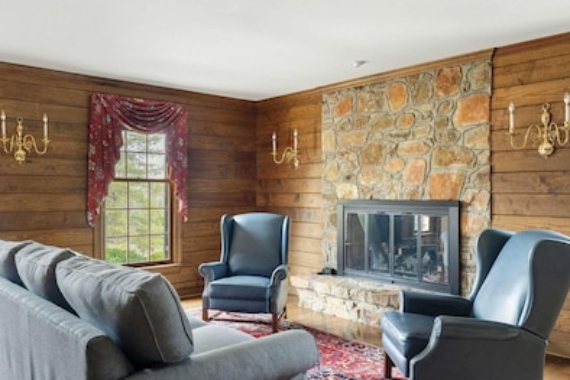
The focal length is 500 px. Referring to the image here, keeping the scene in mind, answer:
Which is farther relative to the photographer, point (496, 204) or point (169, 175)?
point (169, 175)

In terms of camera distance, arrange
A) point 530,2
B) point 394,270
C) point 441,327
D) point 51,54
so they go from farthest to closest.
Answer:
point 394,270, point 51,54, point 530,2, point 441,327

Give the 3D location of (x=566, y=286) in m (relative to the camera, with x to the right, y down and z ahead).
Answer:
(1.42, 0.50, 2.73)

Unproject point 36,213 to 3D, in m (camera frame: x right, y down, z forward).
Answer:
(-2.31, 0.21, 4.42)

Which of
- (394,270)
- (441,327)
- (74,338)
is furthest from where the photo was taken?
(394,270)

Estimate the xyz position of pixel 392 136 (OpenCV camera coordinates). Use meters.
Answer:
(1.00, -0.50, 4.91)

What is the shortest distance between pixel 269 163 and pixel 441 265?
2.42 m

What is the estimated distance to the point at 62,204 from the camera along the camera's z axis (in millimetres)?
4604

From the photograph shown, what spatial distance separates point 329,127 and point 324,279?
161 cm

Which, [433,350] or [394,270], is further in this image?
[394,270]

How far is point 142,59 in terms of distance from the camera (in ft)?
14.0

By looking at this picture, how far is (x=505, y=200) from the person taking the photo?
422 centimetres

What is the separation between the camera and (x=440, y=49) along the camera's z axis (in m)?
4.25

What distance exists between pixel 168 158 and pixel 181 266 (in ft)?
3.99

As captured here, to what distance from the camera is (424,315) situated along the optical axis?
3.27 m

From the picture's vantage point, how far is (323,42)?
3942 mm

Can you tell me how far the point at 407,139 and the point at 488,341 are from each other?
2498 millimetres

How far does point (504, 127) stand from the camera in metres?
4.23

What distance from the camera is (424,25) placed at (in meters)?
3.62

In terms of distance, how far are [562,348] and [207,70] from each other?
3662 millimetres

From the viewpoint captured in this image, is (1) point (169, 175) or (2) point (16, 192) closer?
(2) point (16, 192)

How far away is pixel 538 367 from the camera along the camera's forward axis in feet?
8.86

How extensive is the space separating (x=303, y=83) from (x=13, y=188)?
3.03m
